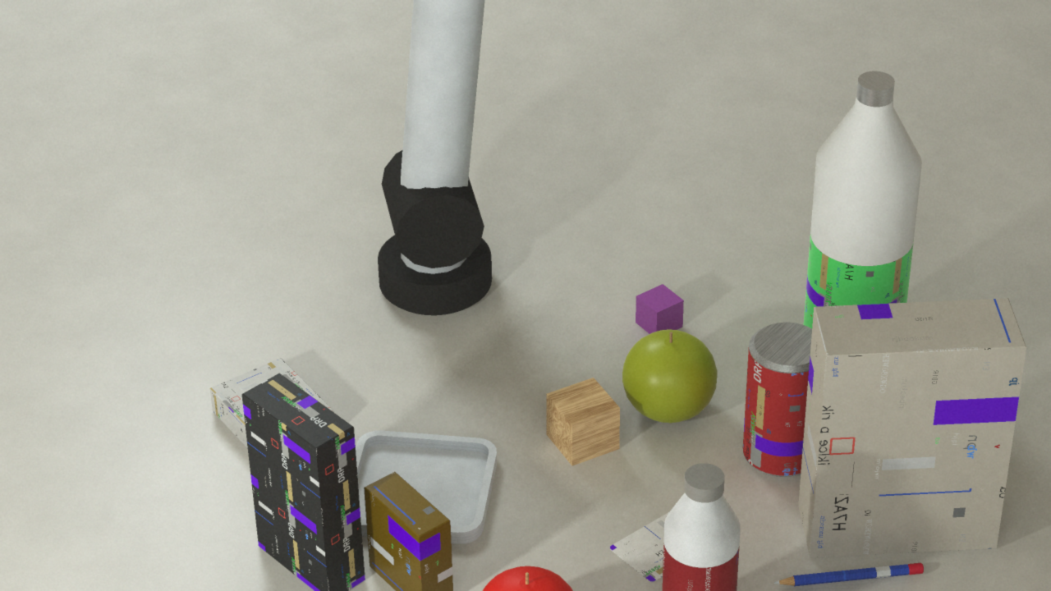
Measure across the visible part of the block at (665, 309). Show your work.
Real size ≈ 4.3 cm
Edge pixels: (635, 309), (682, 309)
Apparent size = 682 − 635 = 47 px
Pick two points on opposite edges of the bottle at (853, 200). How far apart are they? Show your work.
Real size ≈ 8.6 cm
Edge pixels: (813, 197), (916, 205)
Apparent size = √((916 − 813)² + (205 − 197)²) = 103 px
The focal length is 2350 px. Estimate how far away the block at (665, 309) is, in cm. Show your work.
Depth = focal length × real size / apparent size = 2350 × 4.3 / 47 = 215.0 cm
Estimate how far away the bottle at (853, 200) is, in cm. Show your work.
Depth = focal length × real size / apparent size = 2350 × 8.6 / 103 = 196.2 cm
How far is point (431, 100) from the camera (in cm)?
207.3
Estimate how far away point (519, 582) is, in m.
1.799
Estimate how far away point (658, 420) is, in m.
2.043
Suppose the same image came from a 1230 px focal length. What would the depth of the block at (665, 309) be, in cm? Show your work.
Depth = focal length × real size / apparent size = 1230 × 4.3 / 47 = 112.5 cm
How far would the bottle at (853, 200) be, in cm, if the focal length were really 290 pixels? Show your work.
Depth = focal length × real size / apparent size = 290 × 8.6 / 103 = 24.2 cm
